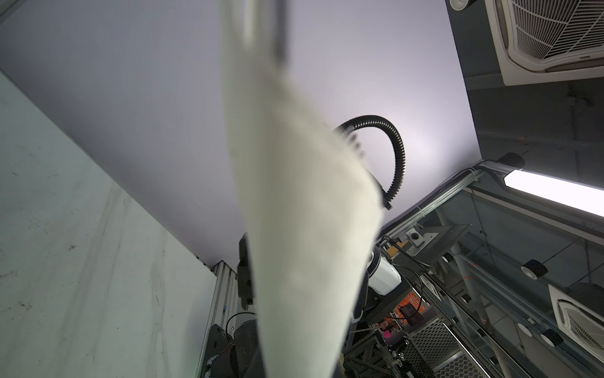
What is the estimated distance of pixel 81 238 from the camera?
0.368 metres

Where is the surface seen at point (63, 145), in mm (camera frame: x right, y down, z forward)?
(-486, -80, 441)

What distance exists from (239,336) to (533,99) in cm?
285.4

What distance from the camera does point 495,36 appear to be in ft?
5.094

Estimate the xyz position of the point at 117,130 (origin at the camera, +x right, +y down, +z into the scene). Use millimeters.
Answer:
(-450, -131, 533)

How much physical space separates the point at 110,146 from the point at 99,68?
167 mm

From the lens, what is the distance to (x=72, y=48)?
1.547 feet

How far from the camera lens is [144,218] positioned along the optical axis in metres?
0.521

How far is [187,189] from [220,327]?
0.352 metres

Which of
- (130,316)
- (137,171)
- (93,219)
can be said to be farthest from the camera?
(137,171)

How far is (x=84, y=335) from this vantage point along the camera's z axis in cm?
29.7

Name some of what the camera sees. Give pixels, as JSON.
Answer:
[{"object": "roll", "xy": [303, 228]}]

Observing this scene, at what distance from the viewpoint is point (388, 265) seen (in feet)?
1.249

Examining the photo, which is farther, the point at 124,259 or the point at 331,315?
the point at 124,259

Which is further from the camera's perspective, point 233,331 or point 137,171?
point 137,171

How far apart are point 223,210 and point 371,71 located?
569mm

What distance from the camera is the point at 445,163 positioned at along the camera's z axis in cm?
72.8

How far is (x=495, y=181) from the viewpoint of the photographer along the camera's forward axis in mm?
685
